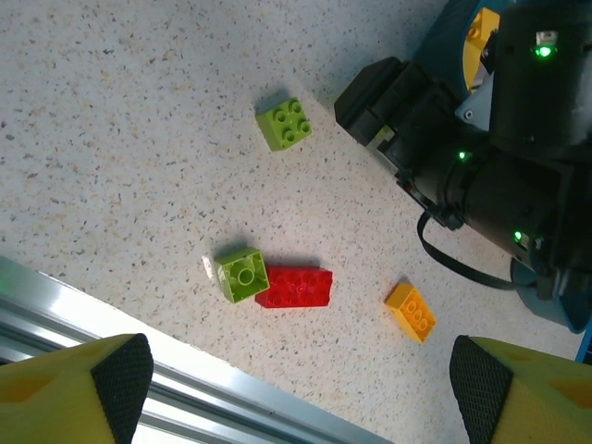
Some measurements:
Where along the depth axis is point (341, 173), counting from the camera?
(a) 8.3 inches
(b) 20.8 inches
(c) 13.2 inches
c
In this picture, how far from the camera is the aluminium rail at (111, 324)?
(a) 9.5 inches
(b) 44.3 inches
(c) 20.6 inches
a
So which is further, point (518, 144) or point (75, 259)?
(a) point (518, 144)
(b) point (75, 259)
b
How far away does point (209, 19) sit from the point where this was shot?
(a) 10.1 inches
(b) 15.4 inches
a
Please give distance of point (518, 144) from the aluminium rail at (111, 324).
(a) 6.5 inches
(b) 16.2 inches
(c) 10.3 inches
c
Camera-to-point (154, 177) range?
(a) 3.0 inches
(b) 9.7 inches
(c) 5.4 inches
b
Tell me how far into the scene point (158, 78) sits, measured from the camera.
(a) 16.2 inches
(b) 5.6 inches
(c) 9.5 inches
c
